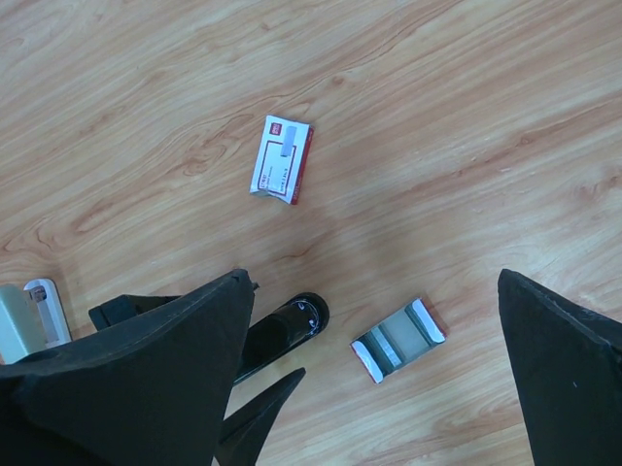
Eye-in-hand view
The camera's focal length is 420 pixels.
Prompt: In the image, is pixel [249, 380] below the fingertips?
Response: yes

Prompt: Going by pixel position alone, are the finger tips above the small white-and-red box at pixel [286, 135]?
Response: no

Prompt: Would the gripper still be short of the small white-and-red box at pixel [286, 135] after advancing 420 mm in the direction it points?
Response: no

